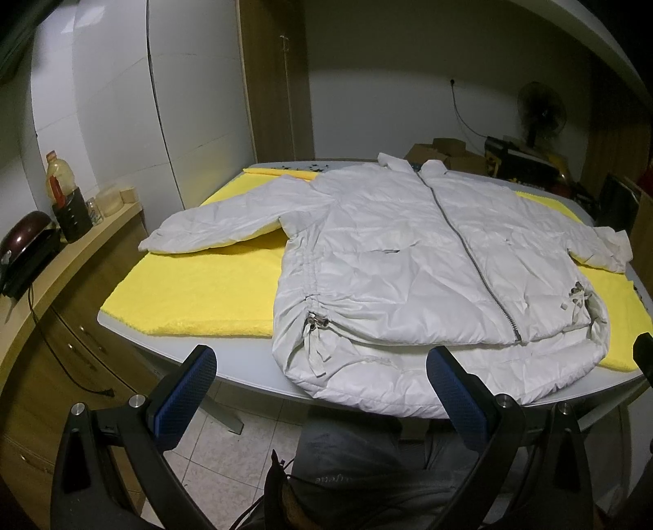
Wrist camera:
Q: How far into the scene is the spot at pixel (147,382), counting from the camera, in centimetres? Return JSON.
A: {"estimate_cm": 74.5}
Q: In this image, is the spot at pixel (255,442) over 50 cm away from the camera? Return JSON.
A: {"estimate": true}
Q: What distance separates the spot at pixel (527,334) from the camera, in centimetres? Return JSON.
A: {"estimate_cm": 24.8}
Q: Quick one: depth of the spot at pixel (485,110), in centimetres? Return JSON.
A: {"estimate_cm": 134.7}
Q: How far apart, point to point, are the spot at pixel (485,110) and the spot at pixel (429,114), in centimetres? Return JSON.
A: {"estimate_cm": 48.0}
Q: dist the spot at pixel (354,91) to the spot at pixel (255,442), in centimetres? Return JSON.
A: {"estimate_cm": 224.6}
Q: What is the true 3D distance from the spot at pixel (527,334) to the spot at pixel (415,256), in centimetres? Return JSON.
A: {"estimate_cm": 20.6}
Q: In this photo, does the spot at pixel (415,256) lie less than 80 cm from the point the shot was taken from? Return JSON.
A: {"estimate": true}
